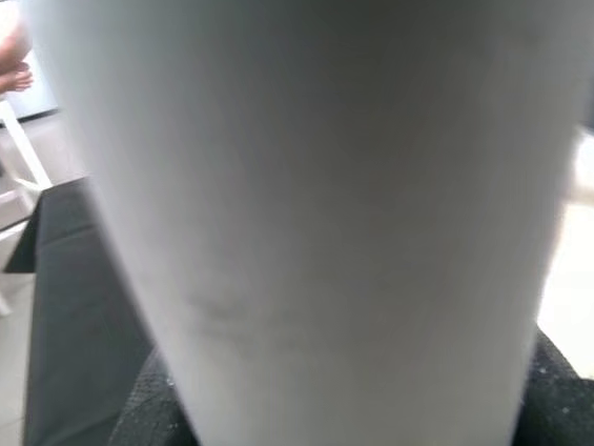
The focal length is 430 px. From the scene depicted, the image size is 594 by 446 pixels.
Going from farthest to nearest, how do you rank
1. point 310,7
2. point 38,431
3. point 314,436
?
point 38,431, point 314,436, point 310,7

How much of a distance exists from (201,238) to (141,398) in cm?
3.5

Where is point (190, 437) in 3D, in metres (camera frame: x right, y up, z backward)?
(-0.017, -0.033, -0.068)

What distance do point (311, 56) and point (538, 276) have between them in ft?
0.132

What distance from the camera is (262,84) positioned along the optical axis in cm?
4.3

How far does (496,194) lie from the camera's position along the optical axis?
0.047 m

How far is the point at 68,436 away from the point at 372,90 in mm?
396

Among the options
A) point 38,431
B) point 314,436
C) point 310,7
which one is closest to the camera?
point 310,7

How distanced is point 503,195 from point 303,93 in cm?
2.4

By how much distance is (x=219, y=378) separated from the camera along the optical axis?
63 millimetres

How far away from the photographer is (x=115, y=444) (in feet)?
0.211

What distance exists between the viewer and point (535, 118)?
0.144ft

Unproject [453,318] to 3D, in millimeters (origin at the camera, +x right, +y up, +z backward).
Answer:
(19, -12, -53)

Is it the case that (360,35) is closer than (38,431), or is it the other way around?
(360,35)

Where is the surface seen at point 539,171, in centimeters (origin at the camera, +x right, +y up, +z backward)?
(2.7, 0.6, -4.7)

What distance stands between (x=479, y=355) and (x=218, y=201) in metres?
0.040

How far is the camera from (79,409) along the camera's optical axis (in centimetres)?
36.0

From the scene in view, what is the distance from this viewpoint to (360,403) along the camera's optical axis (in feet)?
0.194

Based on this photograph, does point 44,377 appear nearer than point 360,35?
No

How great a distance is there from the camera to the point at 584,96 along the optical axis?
1.82 inches

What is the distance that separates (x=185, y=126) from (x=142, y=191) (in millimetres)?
11

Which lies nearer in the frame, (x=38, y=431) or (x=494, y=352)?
(x=494, y=352)

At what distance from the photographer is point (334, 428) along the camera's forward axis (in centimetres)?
6.2
